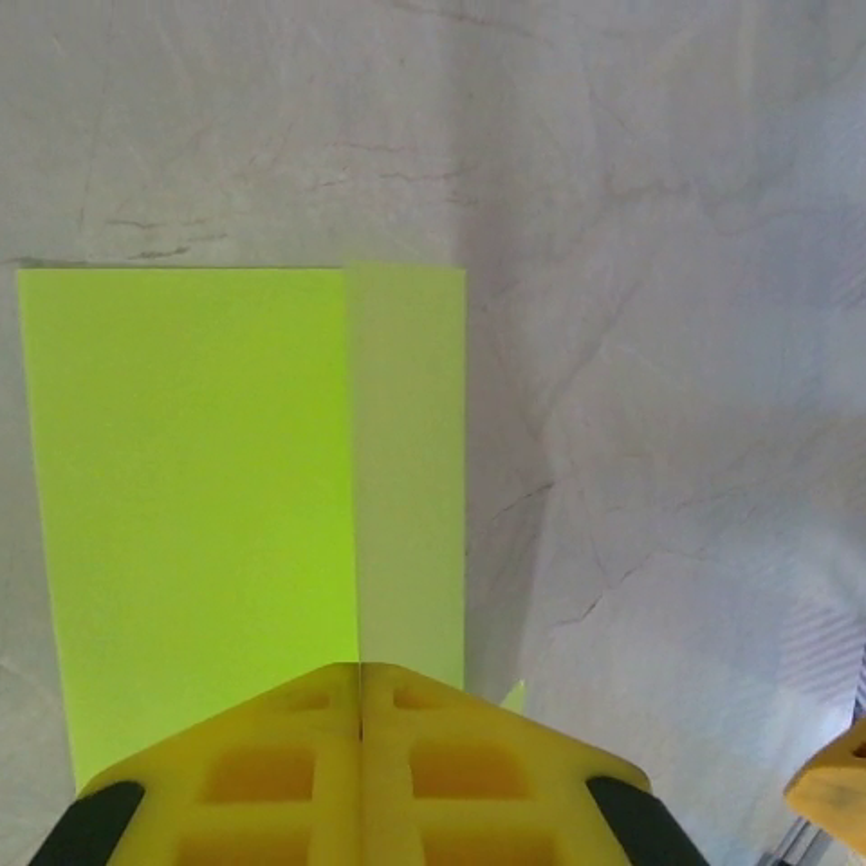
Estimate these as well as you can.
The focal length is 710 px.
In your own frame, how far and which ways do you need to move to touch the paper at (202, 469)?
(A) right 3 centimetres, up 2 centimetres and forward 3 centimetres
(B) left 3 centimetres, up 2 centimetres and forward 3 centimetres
(B)
